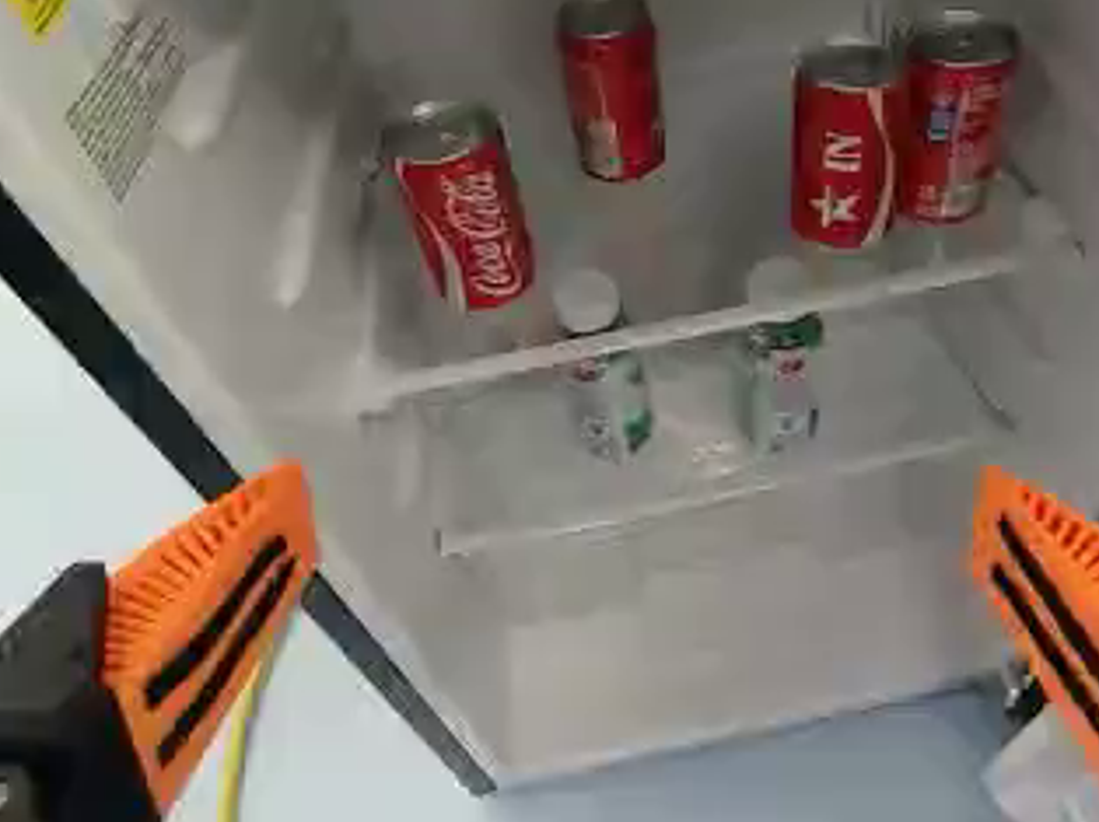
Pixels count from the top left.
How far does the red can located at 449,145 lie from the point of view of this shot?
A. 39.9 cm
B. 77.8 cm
A. 39.9 cm
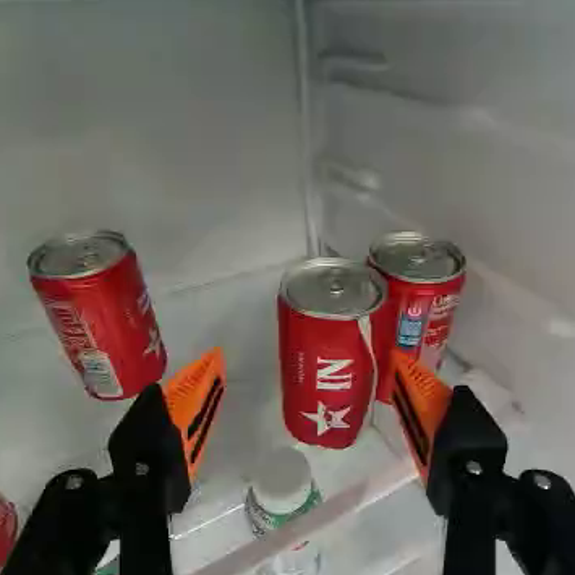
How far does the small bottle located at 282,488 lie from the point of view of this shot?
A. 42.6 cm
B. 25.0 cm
B. 25.0 cm
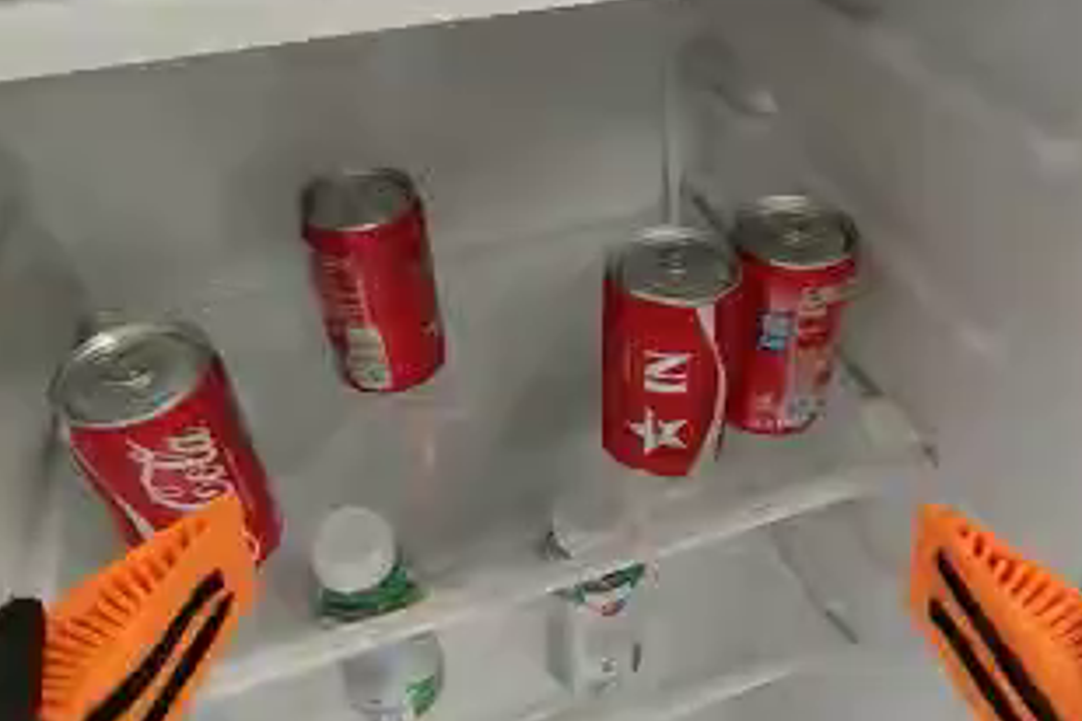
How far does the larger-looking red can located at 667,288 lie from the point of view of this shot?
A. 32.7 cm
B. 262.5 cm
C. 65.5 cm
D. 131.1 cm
A. 32.7 cm
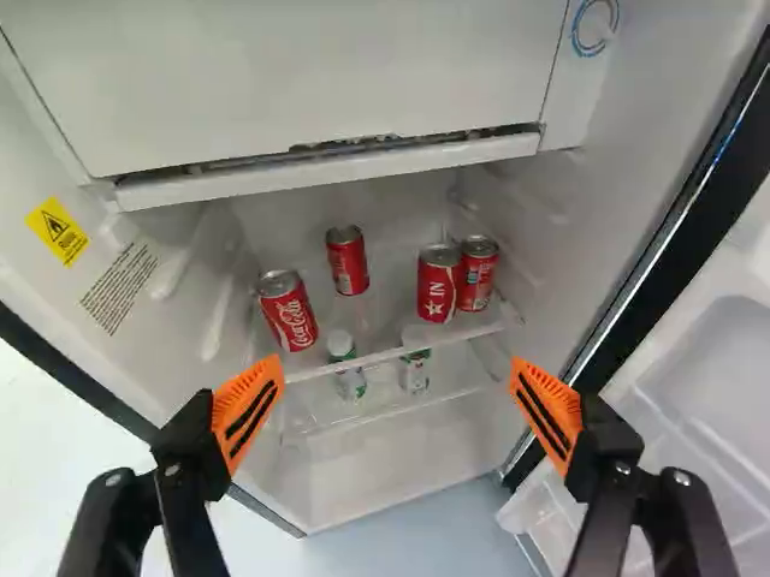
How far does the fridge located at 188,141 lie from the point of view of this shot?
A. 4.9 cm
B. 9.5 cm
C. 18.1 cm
C. 18.1 cm
